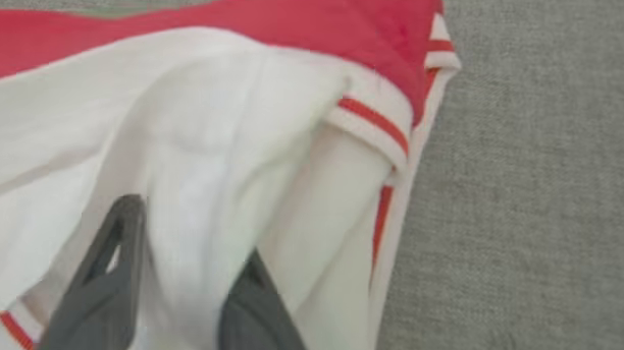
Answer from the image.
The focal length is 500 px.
Q: distance from camera to the spot at (564,293) in inches? Just the number.
A: 6
Q: please estimate depth for the spot at (432,216)
Use inches. Just the number.
A: 6
Q: How far off is the spot at (492,348) from whoever took this picture in inches? Just the number.
A: 6
Q: Which is farther out, the spot at (508,335) or the spot at (469,129)?
A: spot at (469,129)
